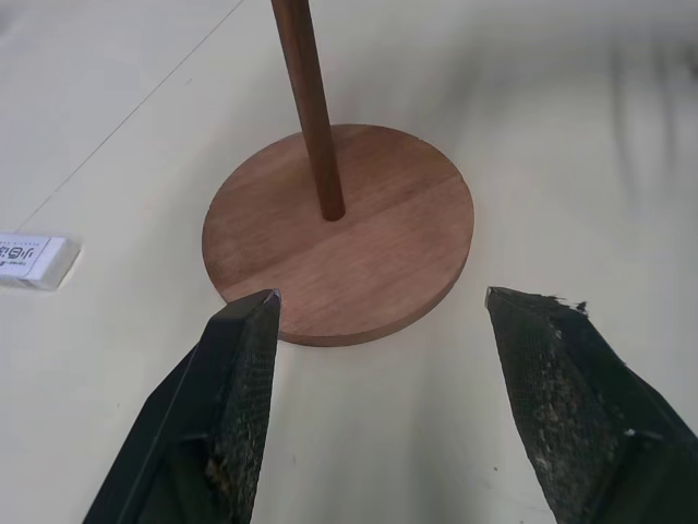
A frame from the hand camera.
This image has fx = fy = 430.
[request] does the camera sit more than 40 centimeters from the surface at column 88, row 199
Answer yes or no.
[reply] no
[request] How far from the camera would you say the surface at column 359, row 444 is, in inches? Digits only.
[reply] 6.9
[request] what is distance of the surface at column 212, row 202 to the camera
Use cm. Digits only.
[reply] 24.3
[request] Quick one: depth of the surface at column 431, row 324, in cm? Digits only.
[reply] 20.0
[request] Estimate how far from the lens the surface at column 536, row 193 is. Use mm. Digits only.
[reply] 235
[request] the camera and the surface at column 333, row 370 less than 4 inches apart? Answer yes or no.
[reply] no
